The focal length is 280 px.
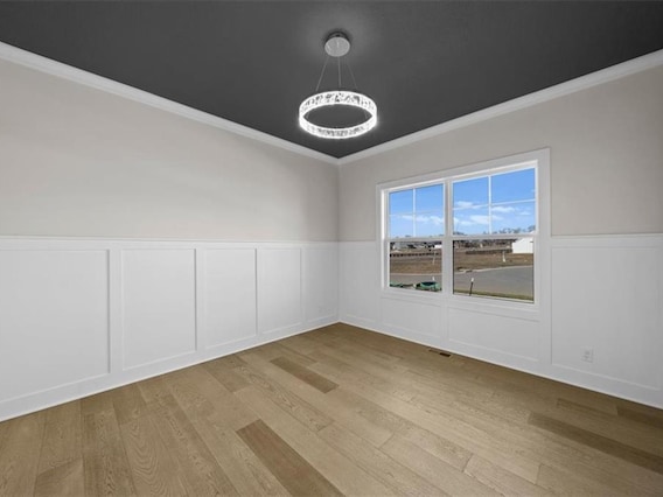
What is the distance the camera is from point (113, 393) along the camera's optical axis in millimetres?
2403

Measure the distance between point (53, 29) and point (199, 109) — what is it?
1199 mm

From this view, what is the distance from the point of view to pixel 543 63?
7.57ft

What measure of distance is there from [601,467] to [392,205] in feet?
10.5

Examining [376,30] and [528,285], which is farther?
[528,285]

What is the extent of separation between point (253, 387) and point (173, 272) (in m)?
1.42

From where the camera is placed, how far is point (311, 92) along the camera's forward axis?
8.90 ft

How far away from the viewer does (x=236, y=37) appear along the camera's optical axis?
2009mm

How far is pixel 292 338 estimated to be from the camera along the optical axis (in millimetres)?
3834

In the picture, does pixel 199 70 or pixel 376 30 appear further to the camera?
pixel 199 70

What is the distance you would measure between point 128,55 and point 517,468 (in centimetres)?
381

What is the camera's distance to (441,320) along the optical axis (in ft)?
11.4

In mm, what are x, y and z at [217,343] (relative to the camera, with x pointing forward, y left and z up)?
(3210, 1300, -1085)

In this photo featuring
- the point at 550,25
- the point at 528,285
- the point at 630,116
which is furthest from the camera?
the point at 528,285

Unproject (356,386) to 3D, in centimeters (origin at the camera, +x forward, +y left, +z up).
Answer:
(255, -22, -125)

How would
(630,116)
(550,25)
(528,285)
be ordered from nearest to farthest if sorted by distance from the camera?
(550,25) → (630,116) → (528,285)

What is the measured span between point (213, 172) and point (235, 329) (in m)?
1.86

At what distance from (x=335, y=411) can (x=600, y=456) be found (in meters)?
1.64

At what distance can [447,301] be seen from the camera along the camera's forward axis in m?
3.43

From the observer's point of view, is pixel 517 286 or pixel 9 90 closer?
pixel 9 90

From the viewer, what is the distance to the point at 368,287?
430 cm

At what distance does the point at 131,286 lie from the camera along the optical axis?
262 centimetres

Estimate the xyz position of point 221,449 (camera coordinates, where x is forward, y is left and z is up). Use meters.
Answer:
(1.76, 0.69, -1.26)
